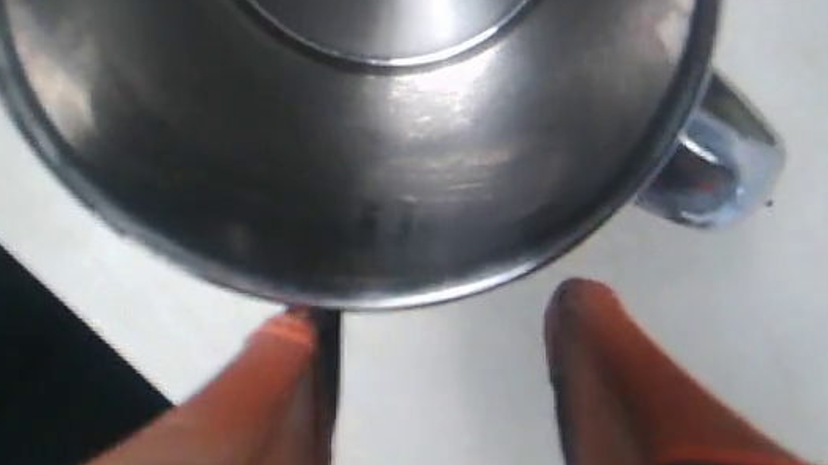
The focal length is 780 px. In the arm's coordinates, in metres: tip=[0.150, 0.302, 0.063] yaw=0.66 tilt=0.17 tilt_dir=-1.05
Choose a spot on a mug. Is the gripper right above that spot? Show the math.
Mug: pixel (350, 26)
Spot straight below the gripper: (461, 118)
Error right in the picture: about -0.024 m
Error up in the picture: about 0.025 m
Picture right, in the arm's axes = (cos(yaw), sin(yaw)) = (cos(0.66), sin(0.66)) = (0.790, 0.613)
Picture up, in the arm's axes = (-sin(yaw), cos(yaw)) = (-0.613, 0.790)
Move = error right * picture right + error up * picture up = -0.024 * (0.790, 0.613) + 0.025 * (-0.613, 0.790) = (-0.034, 0.005) m
Goal = tip + move = (0.150, 0.302) + (-0.034, 0.005) = (0.116, 0.307) m
Length of the move = sqrt((-0.034)^2 + 0.005^2) = 0.034 m
Lined up (within 0.02 m)? 0.034 >= 0.02, so no
